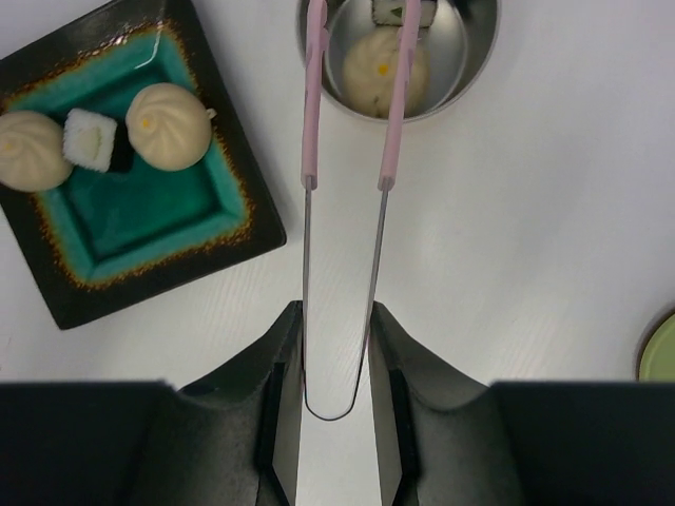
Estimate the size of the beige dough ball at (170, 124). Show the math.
Actual span ≈ 5.6 cm
Edge pixels: (140, 155), (197, 98)
Apparent span = √((197 − 140)² + (155 − 98)²) = 81 px
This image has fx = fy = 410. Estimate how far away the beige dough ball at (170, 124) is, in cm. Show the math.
Distance from the camera = focal length × actual span ÷ apparent span = 410 × 5.6 ÷ 81 = 28.3 cm
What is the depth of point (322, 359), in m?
0.336
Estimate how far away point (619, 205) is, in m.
0.290
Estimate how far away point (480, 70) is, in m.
0.234
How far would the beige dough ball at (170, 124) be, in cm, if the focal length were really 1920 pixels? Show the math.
Distance from the camera = focal length × actual span ÷ apparent span = 1920 × 5.6 ÷ 81 = 132.7 cm
